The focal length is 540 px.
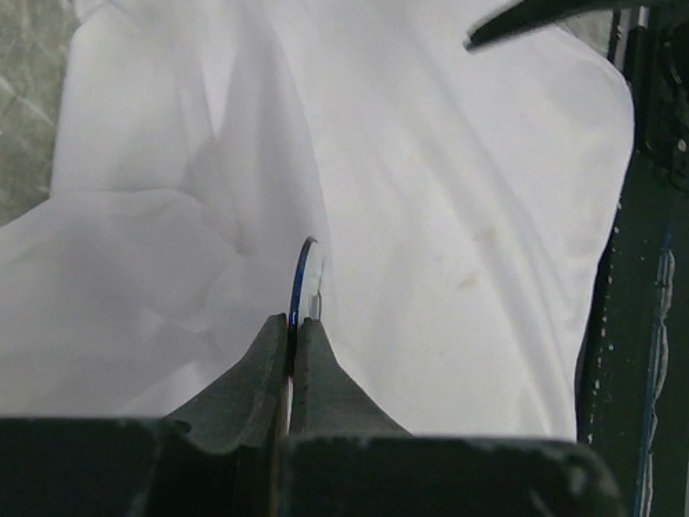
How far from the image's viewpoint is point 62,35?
23.9 cm

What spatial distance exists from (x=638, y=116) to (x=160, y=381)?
0.431 m

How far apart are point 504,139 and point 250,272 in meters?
0.209

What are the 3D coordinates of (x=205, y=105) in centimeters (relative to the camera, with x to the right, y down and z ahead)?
(-6.5, -7.1, 24.8)

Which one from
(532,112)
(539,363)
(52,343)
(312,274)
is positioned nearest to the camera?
(312,274)

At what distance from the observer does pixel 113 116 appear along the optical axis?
0.242m

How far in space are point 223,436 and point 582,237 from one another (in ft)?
1.238

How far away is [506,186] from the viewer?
364 millimetres

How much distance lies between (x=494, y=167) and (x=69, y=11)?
0.259 metres

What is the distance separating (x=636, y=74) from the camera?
458 mm

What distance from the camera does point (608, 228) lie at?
0.400 m

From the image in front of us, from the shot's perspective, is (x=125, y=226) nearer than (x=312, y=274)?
No

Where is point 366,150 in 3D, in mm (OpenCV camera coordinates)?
(12, -62, 312)

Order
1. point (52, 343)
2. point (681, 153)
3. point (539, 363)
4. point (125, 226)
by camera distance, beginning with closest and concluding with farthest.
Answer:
point (52, 343) < point (125, 226) < point (539, 363) < point (681, 153)

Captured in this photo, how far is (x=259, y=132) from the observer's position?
25.5cm

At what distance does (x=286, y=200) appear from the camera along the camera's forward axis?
0.269m

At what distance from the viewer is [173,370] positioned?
9.21 inches

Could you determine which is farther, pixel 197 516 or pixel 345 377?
pixel 345 377

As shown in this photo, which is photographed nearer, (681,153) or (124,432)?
(124,432)

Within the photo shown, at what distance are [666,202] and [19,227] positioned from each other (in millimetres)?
475

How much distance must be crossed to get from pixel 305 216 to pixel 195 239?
2.22 inches

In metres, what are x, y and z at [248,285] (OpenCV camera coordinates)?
(-0.046, 0.013, 0.256)

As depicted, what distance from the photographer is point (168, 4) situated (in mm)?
250
